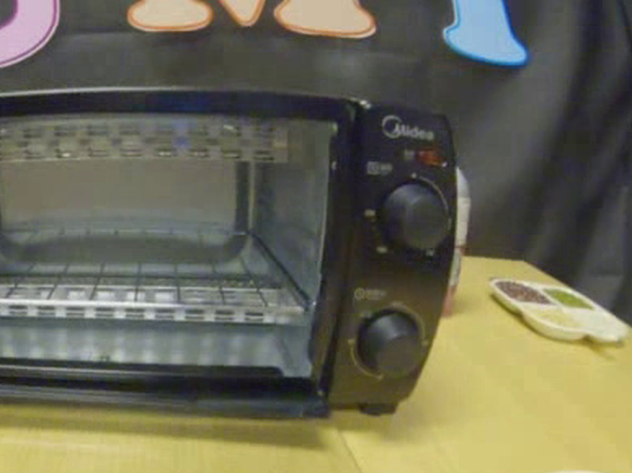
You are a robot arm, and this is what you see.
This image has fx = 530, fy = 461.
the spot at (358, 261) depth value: 27.7 cm.
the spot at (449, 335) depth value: 51.5 cm.
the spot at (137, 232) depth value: 44.1 cm.
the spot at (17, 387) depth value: 23.4 cm.
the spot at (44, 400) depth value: 26.2 cm.
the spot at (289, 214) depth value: 35.0 cm.
